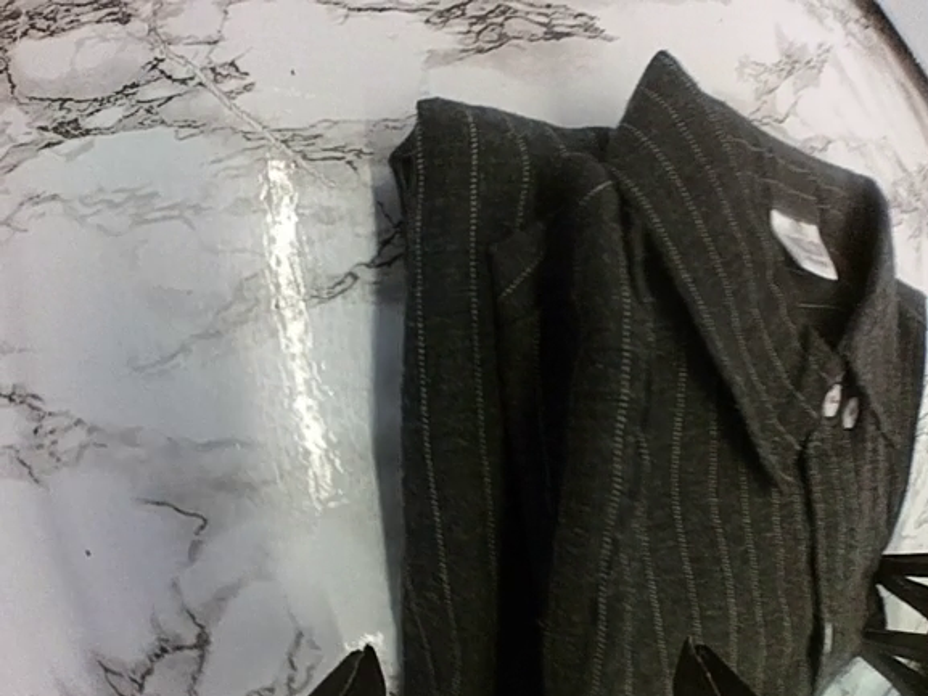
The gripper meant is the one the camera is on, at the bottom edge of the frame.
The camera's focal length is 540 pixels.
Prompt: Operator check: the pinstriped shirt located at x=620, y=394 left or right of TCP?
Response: Right for the pinstriped shirt located at x=620, y=394.

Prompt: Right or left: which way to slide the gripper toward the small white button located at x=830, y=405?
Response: Right, judging by the image.

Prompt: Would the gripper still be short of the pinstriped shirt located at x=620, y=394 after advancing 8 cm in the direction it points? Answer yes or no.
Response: No.

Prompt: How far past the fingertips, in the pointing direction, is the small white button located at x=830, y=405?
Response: 0.082 m from the fingertips.

